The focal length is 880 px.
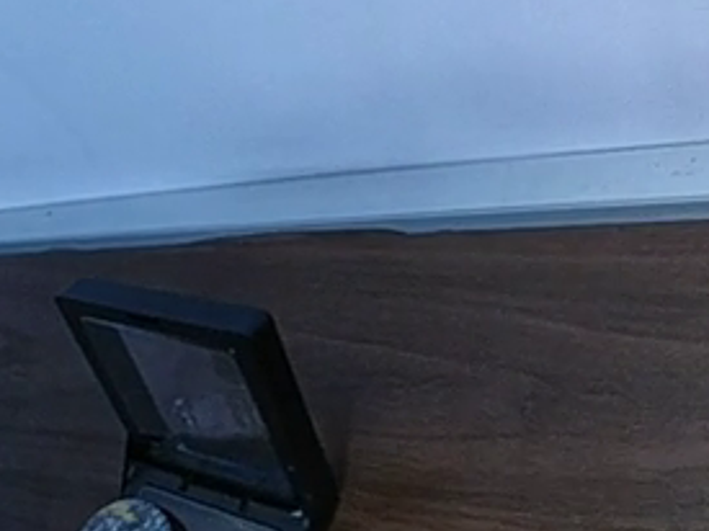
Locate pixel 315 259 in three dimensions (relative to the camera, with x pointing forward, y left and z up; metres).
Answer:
(0.290, 0.013, 0.002)

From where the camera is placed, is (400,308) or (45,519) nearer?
(400,308)

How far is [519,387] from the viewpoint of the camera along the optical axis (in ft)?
0.77

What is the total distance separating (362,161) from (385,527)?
14.0 cm

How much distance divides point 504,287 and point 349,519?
7.9cm

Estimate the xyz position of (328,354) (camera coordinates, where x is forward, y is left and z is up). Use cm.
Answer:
(26.8, 0.8, -2.7)

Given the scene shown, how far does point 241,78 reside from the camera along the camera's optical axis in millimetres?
291

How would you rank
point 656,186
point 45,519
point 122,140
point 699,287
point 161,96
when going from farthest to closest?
point 122,140 > point 161,96 > point 45,519 > point 656,186 > point 699,287

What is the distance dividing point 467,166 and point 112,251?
0.477 feet

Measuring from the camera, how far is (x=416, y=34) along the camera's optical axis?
10.03 inches

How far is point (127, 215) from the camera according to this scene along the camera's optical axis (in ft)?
1.22

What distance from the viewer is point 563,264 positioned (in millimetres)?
246

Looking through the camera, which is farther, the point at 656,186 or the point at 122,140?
the point at 122,140

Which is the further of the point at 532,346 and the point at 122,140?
the point at 122,140

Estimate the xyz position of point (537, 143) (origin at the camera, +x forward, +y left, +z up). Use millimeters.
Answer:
(283, -61, 40)

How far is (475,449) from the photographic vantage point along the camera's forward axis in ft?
0.75

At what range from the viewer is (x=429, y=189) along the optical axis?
303 millimetres

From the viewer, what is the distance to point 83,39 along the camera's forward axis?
0.29m

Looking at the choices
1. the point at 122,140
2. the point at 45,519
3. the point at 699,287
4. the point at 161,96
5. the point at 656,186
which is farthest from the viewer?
the point at 122,140

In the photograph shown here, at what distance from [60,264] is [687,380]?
0.25m

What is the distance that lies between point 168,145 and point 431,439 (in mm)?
169

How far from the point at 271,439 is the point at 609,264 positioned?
104mm

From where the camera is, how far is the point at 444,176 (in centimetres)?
30.2
